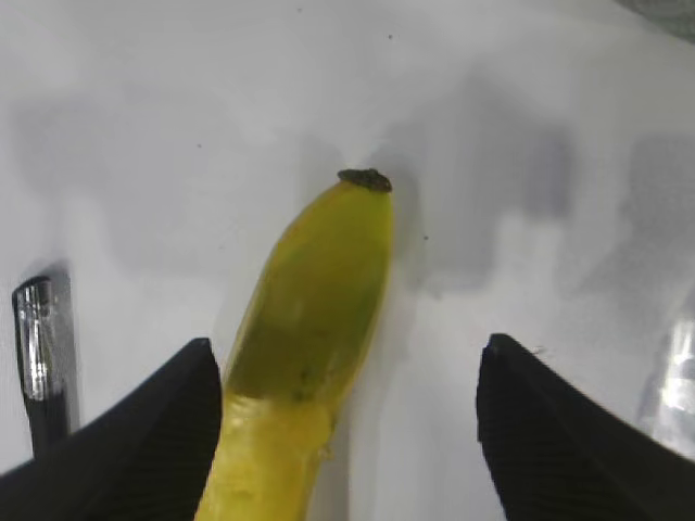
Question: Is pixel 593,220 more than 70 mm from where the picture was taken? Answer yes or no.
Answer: Yes

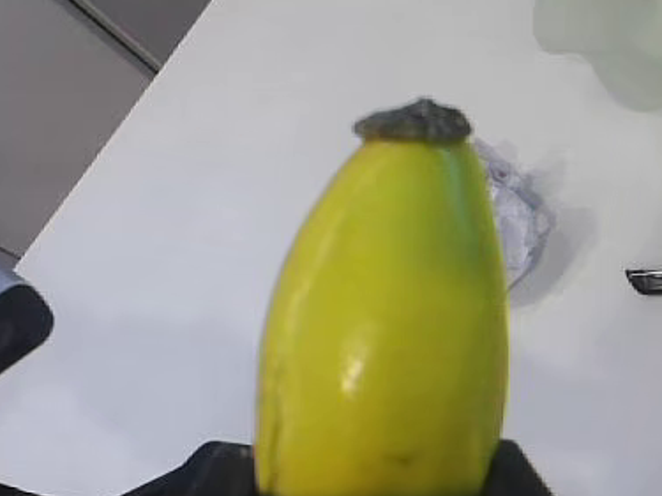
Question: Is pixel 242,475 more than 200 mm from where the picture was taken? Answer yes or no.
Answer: No

